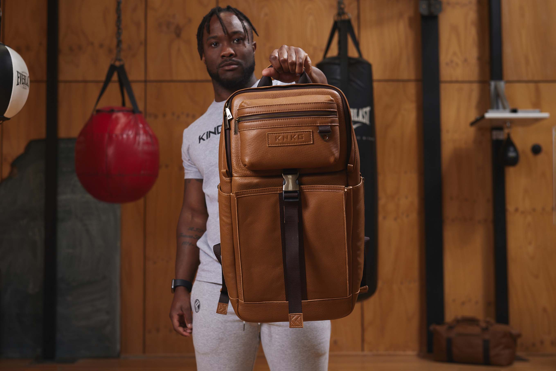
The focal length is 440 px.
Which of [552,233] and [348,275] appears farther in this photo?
[552,233]

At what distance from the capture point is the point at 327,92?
934mm

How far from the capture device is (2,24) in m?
3.22

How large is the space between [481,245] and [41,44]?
11.5 ft

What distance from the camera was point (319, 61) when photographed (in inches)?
111

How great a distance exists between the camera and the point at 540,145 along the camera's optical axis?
3215mm

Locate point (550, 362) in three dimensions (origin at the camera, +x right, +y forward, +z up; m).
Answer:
(1.83, 2.98, -1.19)

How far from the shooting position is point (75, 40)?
322 centimetres

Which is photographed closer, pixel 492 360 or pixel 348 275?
pixel 348 275

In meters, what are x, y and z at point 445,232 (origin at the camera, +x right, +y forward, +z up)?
(1.21, 3.23, -0.34)

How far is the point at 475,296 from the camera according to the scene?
3205mm

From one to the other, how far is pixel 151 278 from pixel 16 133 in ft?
4.69

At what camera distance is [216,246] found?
3.41 feet

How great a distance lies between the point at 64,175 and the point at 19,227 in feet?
1.59

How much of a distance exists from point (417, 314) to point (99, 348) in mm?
2258

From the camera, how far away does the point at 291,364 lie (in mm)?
1226

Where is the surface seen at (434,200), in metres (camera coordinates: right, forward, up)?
(1.11, 3.17, -0.11)

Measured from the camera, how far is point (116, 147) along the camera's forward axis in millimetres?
2344

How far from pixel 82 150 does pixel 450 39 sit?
2.63 metres

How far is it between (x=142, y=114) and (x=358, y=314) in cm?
201

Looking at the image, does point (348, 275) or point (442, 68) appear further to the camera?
point (442, 68)
